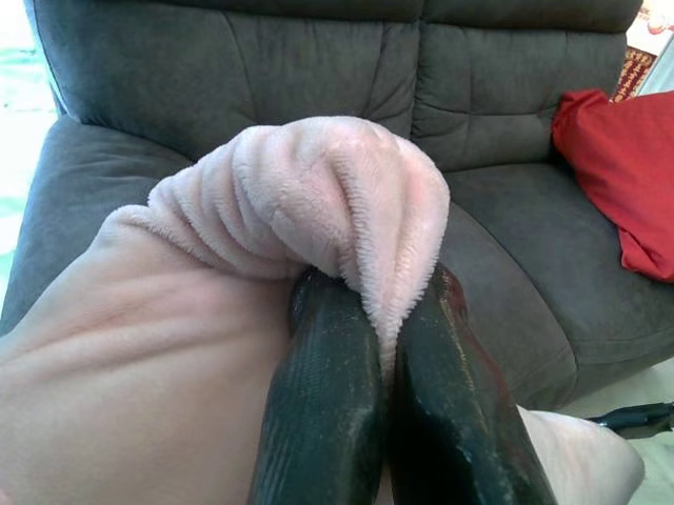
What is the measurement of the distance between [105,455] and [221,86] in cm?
68.5

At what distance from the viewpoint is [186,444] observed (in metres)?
0.089

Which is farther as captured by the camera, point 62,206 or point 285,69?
point 285,69

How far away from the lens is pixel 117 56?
2.020ft

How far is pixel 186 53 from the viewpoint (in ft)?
2.134

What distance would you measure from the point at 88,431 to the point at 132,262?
4.1cm

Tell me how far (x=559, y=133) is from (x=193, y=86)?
86.1 centimetres

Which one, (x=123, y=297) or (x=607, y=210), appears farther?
(x=607, y=210)

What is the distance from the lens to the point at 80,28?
1.971 feet

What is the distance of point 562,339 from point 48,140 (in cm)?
85.5

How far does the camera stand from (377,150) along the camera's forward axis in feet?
0.249

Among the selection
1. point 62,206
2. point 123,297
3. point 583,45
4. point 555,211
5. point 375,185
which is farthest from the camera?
point 583,45

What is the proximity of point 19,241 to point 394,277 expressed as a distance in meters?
0.557

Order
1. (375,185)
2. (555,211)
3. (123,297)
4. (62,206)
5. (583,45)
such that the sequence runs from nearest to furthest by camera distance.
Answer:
1. (375,185)
2. (123,297)
3. (62,206)
4. (555,211)
5. (583,45)

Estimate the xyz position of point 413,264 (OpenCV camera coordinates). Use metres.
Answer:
(0.012, 0.003, 0.069)

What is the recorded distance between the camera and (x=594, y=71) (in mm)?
1074

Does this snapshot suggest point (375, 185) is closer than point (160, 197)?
Yes

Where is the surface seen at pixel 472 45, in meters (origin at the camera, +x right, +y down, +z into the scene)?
(0.291, -0.433, 0.905)

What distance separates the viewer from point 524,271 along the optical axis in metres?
0.750

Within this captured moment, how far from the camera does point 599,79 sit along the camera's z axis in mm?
1090

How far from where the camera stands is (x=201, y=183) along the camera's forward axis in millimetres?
103

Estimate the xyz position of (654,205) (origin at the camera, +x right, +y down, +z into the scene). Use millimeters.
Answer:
(625, -83, 826)

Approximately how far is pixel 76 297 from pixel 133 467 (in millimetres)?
43
